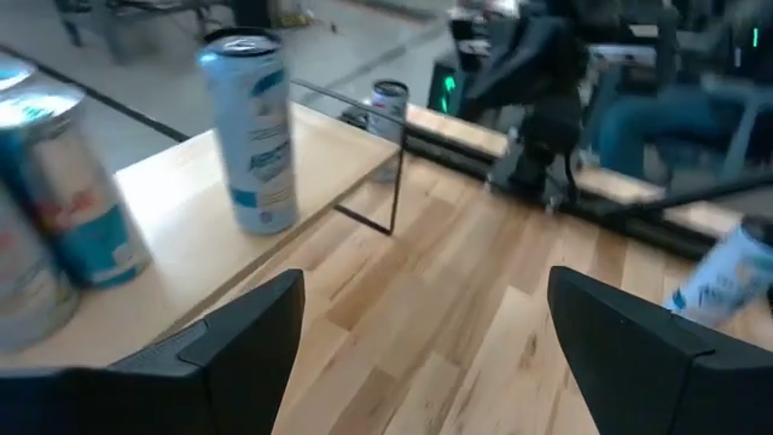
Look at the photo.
If a push sent the canned beverage at (63, 187) sliding away from the can at (239, 58), which direction would it head from the camera's viewpoint, right or left?
a) left
b) right
Answer: a)
If this photo were turned upside down, which would then appear higher in it: the canned beverage at (63, 187) or the can at (239, 58)?
a) the canned beverage
b) the can
Answer: a)
Which way do you tap the can at (239, 58), left or right in this view, to close the gap between it and the canned beverage at (63, 187)?
a) left
b) right
Answer: a)
